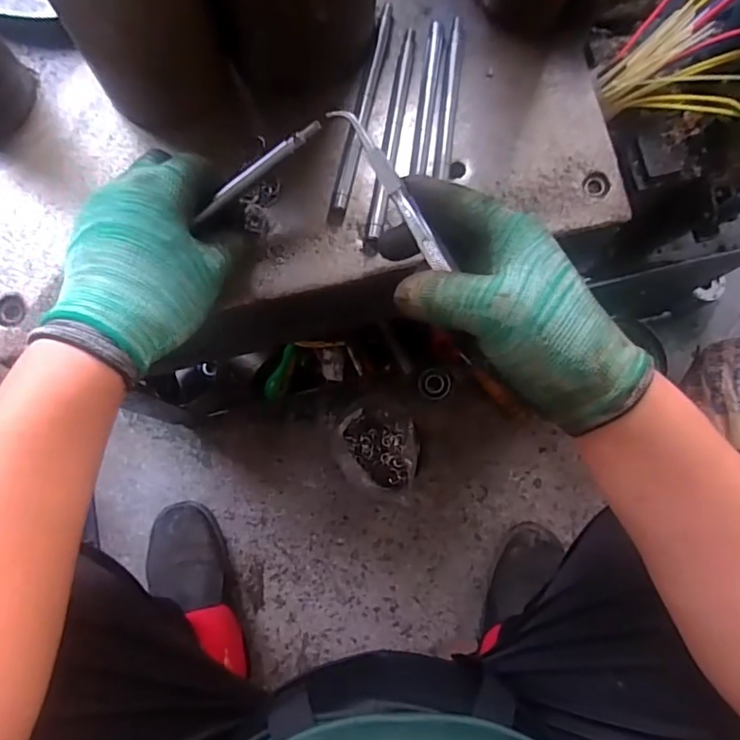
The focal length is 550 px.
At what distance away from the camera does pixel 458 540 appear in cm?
78.9

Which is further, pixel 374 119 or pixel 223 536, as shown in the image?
pixel 223 536

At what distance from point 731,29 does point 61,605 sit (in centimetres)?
63.8

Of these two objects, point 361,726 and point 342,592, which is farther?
point 342,592

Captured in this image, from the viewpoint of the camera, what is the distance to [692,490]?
283 millimetres

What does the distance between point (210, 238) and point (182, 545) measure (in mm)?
510

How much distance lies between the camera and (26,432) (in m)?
0.264

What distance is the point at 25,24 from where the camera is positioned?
0.401m

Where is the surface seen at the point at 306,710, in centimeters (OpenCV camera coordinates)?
(-4.5, 23.9, 37.0)

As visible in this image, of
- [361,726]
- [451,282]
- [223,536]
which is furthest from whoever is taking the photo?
[223,536]

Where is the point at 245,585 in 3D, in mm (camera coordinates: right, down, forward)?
(-177, 305, 754)

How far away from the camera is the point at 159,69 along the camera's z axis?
0.342 meters

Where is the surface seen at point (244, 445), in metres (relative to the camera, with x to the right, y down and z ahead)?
(-0.184, 0.112, 0.795)

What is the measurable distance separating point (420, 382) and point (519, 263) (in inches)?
20.89

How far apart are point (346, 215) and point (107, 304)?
0.590 feet

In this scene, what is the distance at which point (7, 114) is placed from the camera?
1.270 ft

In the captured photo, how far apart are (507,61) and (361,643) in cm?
70.9

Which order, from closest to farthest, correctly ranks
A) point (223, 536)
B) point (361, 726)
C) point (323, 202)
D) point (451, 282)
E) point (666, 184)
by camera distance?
1. point (451, 282)
2. point (361, 726)
3. point (323, 202)
4. point (666, 184)
5. point (223, 536)

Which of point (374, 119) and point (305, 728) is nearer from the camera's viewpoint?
point (305, 728)

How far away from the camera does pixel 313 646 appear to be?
750 millimetres

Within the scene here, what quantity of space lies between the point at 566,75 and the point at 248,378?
50.4cm

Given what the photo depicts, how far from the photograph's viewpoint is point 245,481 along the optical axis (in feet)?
2.583

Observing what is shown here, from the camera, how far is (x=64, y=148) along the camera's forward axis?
39.8 centimetres
